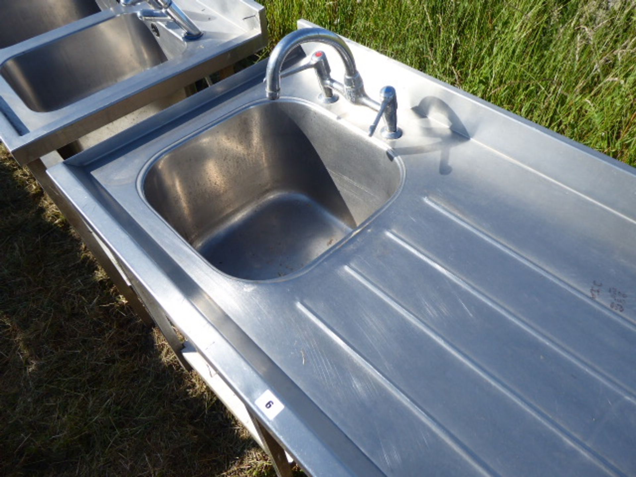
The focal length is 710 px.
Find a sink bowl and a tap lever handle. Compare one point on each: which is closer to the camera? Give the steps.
Sink bowl: pixel (270, 188), depth ≈ 142.1 cm
Tap lever handle: pixel (385, 107), depth ≈ 115.4 cm
Compare the depths: 115.4 < 142.1
Answer: tap lever handle
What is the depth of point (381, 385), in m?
0.936
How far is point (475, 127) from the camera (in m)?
1.178
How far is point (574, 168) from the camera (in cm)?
109.1
